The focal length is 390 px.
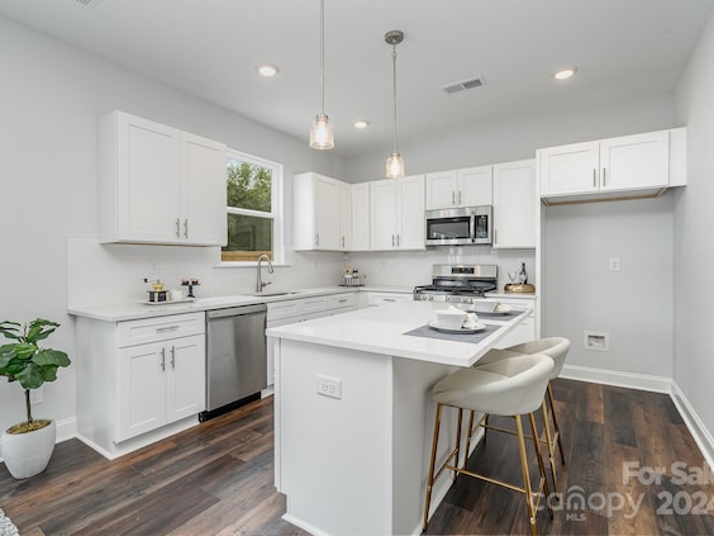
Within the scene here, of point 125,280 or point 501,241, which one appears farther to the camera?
point 501,241

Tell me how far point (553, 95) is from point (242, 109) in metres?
3.00

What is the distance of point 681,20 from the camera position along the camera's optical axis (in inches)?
99.8

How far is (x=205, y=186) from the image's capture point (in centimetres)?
328

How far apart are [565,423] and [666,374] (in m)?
1.54

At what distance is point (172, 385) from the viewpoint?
2698 mm

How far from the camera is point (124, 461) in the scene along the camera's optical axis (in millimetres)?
2345

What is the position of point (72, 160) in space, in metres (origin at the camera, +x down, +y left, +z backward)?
(-0.77, 2.03, -2.70)

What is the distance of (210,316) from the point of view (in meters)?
2.93

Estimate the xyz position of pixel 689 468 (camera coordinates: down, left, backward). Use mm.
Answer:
(1167, -1935, -2296)

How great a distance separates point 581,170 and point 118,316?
3.85 m

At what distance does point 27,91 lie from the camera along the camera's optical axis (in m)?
2.49

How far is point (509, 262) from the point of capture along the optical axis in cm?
438

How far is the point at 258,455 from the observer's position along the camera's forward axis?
241cm

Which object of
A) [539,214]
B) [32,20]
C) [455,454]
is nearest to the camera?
[455,454]

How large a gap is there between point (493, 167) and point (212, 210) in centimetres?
289

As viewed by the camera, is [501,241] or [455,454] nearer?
[455,454]

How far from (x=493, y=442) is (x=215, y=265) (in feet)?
9.17

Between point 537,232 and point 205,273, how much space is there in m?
3.19

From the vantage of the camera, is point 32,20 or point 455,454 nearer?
point 455,454

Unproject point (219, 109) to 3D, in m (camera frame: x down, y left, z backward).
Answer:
(-1.56, 1.36, -3.78)

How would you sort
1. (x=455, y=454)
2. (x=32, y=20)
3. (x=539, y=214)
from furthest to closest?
(x=539, y=214) > (x=32, y=20) > (x=455, y=454)

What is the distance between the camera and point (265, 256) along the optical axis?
13.6ft
